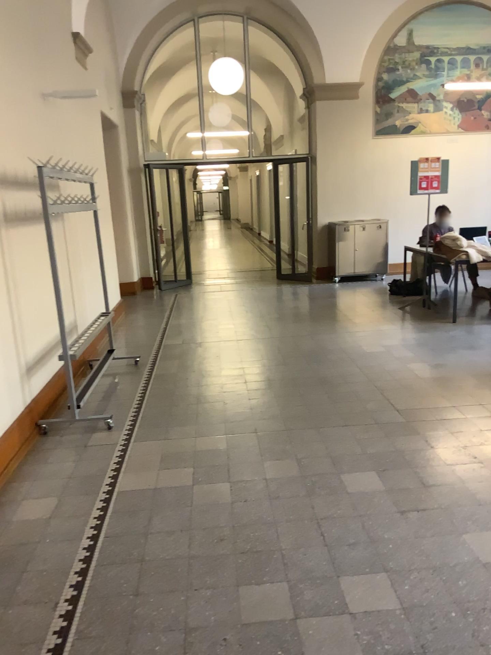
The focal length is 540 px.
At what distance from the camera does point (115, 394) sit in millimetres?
4324

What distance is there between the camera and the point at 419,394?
402cm

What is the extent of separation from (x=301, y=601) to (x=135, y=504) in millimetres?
1053

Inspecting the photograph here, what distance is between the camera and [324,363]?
481 cm

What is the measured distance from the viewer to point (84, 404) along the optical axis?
4098 millimetres

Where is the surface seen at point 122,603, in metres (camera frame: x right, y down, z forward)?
(-0.47, 1.09, 2.08)

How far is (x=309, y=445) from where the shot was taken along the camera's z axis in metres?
3.32

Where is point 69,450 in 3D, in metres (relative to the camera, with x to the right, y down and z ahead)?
(-1.09, 0.81, 3.38)

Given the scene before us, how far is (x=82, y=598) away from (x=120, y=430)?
160cm

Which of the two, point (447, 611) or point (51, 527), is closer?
point (447, 611)

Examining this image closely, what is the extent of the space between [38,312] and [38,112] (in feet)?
5.56

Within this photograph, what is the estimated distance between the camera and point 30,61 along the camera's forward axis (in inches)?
161

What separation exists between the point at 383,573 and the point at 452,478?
0.86m

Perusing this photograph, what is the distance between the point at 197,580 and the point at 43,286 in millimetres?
2411

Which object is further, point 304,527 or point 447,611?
point 304,527

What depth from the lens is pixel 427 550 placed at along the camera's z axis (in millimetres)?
2283

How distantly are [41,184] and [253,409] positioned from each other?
6.75 ft

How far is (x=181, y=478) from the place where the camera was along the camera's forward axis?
3.00 m

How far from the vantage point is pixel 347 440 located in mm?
3355

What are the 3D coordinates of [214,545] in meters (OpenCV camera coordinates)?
(-0.13, 1.00, 2.40)
